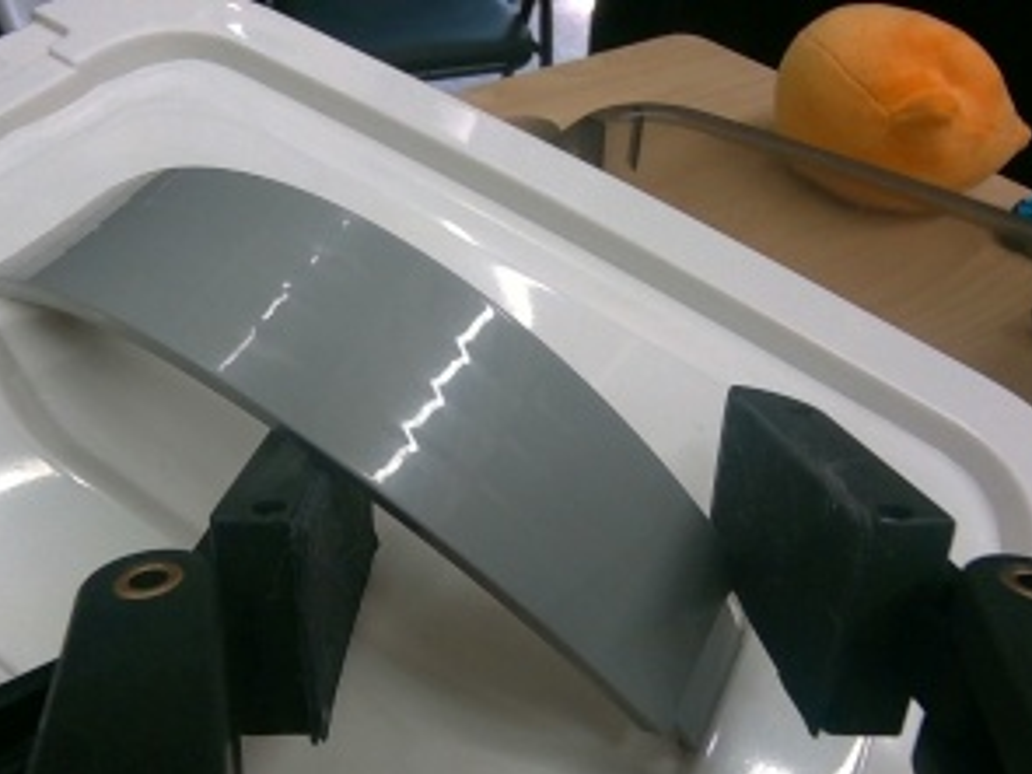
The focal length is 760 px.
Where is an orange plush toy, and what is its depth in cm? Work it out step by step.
Position in the image: (890, 89)
Edge pixels: (788, 52), (1030, 133)
Span in the image = √((1030 - 788)² + (133 - 52)²) = 255 px
Real span ≈ 15.0 cm
Depth = focal length · real span / span in the image = 760 · 15.0 / 255 = 44.7 cm
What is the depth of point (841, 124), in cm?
45.1
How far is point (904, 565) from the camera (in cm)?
7.5
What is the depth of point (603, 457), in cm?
9.5
